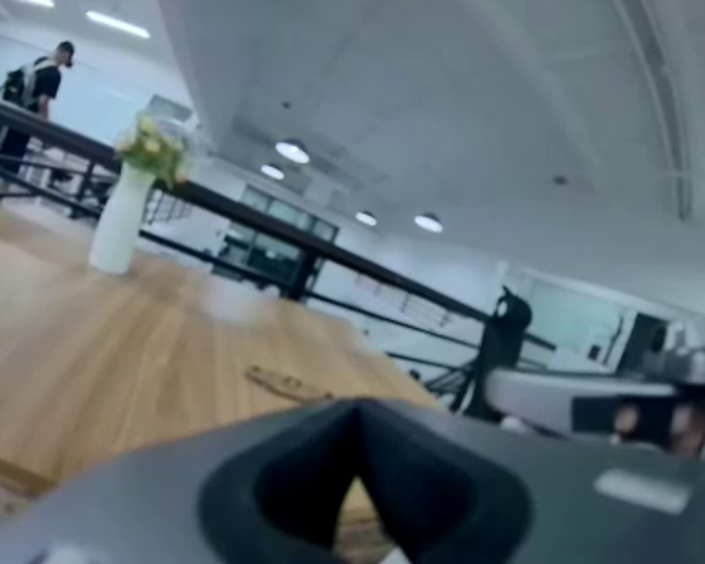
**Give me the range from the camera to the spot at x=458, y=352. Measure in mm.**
The spot at x=458, y=352 sits about 3914 millimeters away.

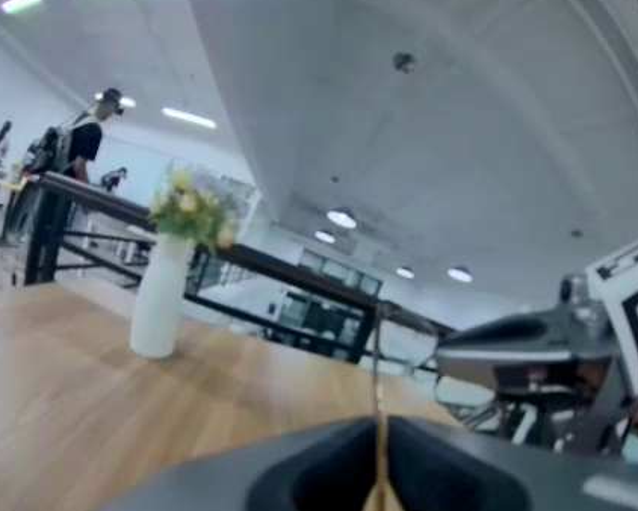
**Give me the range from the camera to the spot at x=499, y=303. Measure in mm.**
The spot at x=499, y=303 sits about 4667 millimeters away.

